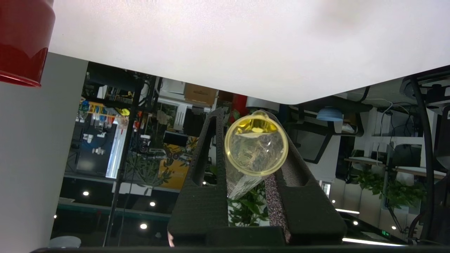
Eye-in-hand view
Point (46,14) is 34 mm above the table.
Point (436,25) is 0 mm above the table.
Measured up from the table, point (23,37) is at 61 mm.
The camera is 107 mm above the table.
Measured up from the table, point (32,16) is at 43 mm.
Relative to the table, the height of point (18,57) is 76 mm.
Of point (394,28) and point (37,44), point (37,44) is higher.
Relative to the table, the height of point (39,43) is 59 mm.
